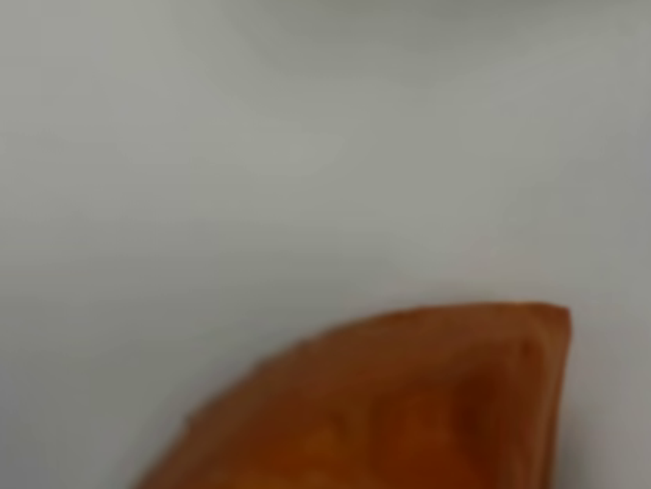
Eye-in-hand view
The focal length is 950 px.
**What's the distance from my viewpoint to the spot at (231, 239)?**
17.3 centimetres

**The spot at (342, 89) is how far from the camera?**
17.0 centimetres

**What's the depth to the spot at (269, 47)?**
17.2 centimetres

**Compute the depth of the spot at (17, 153) in camera coordinates.**
18.0 centimetres

**what is distance between the spot at (13, 475) and the spot at (350, 117)**
9.1 centimetres

